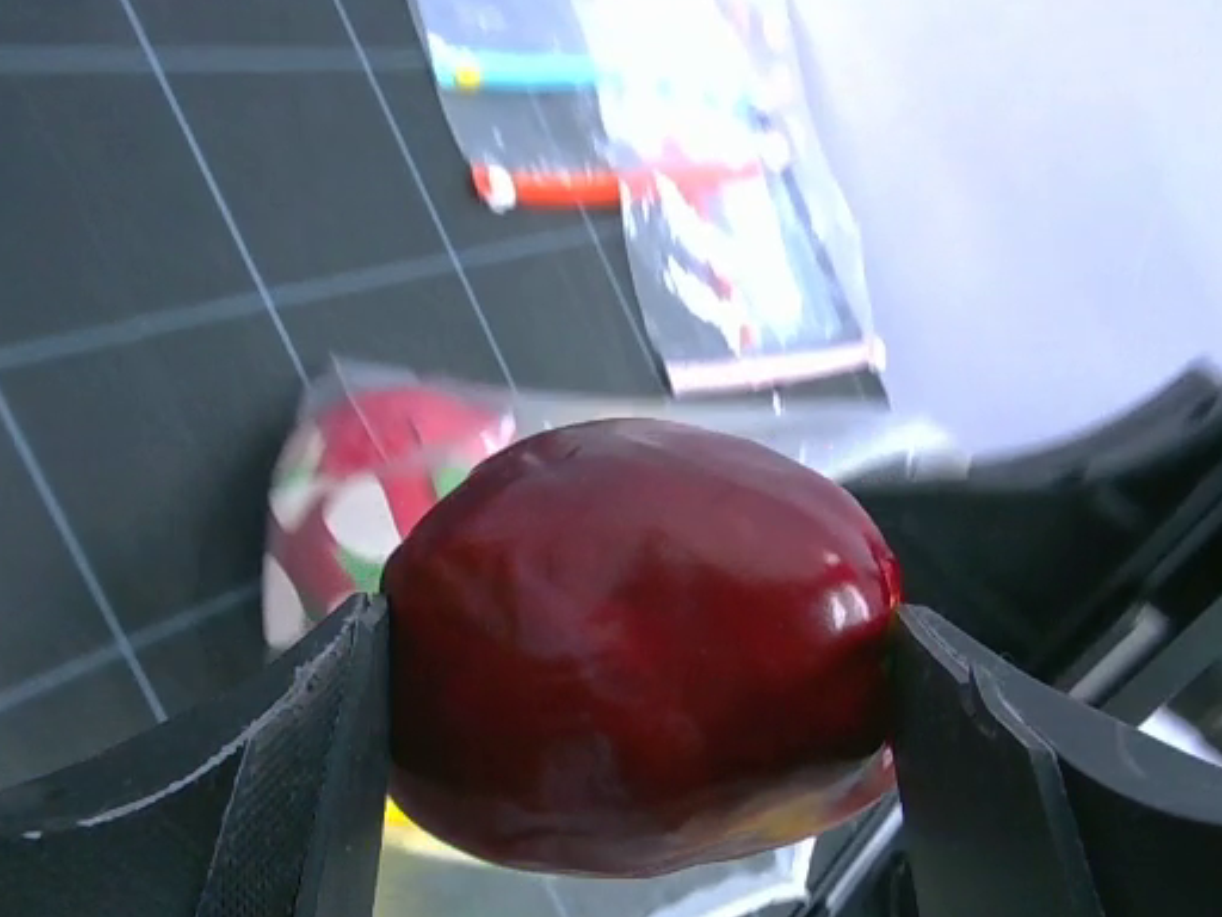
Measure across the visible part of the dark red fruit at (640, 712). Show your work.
Physical size ≈ 6.5 cm
Edge pixels: (640, 421), (640, 875)
Size in the image = 875 - 421 = 454 px
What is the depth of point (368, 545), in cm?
28.2
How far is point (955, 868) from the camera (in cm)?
10.8
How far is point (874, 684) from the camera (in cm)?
13.0
